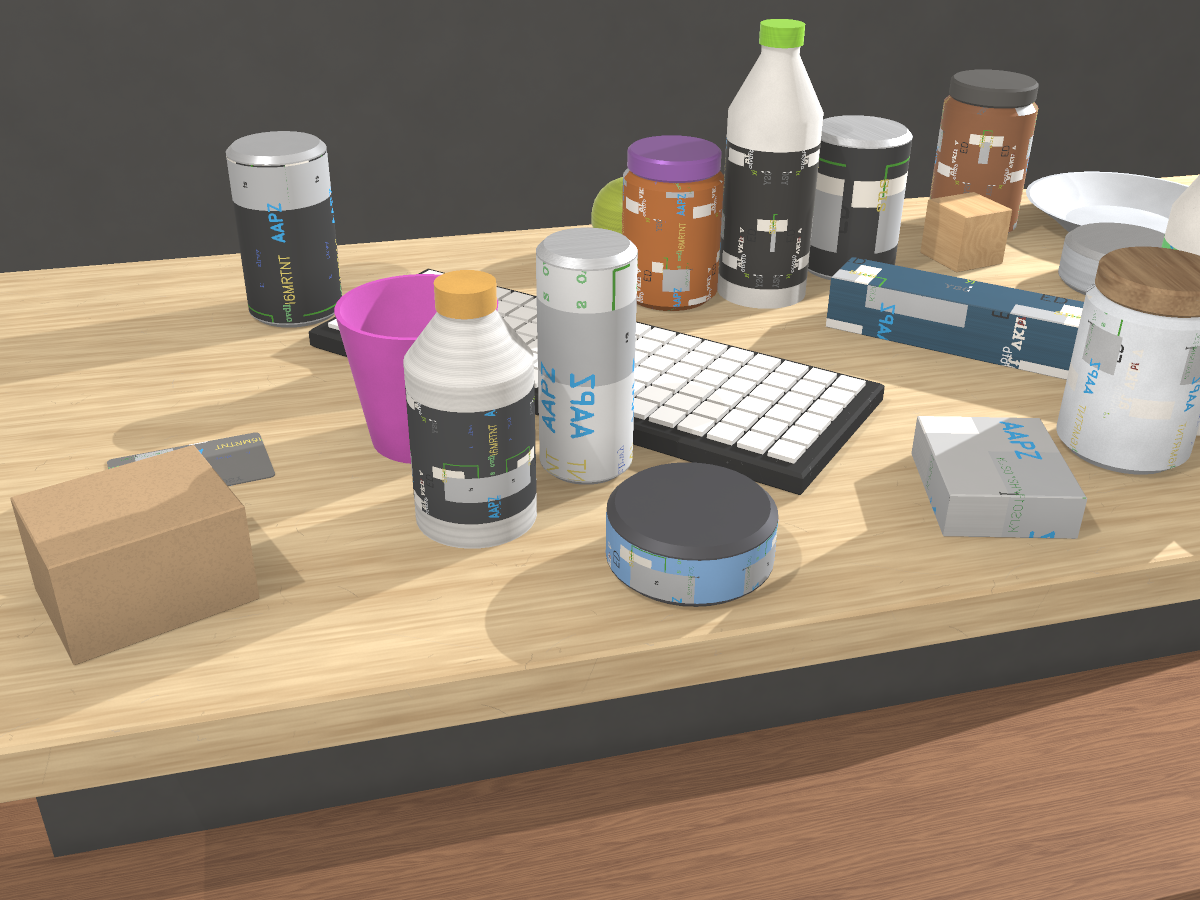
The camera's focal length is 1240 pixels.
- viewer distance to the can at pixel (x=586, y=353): 0.645 meters
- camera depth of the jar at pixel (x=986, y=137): 0.977 meters
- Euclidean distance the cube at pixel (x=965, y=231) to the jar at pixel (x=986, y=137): 0.089 meters
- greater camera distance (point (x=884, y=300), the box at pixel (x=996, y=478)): point (x=884, y=300)
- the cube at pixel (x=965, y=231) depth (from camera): 0.947 meters
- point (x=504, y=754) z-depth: 1.565 meters
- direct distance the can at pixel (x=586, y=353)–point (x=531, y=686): 0.179 meters
